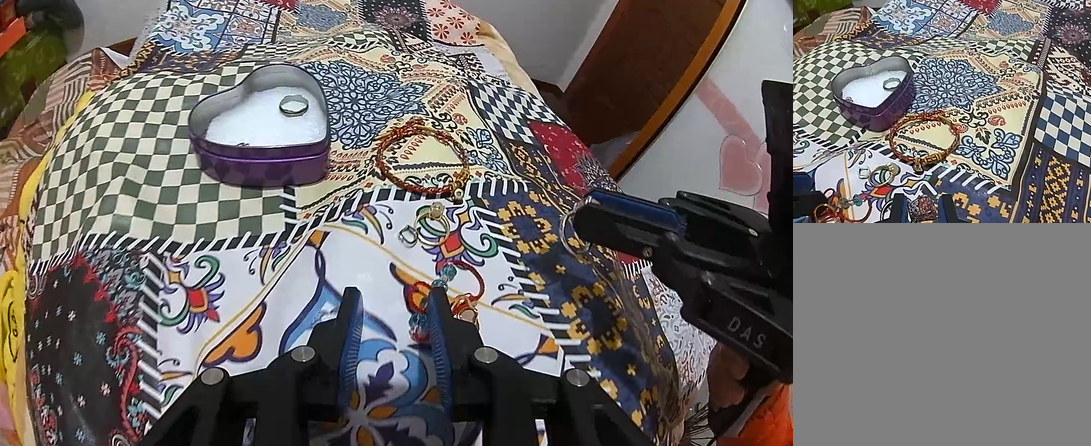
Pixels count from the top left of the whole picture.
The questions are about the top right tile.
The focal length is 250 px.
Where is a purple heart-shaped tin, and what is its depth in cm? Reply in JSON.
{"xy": [874, 112], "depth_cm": 25.1}
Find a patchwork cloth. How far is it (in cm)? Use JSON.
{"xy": [1067, 115], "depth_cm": 23.6}
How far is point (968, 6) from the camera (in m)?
0.560
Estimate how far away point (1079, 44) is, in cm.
45.8
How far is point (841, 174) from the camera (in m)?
0.200
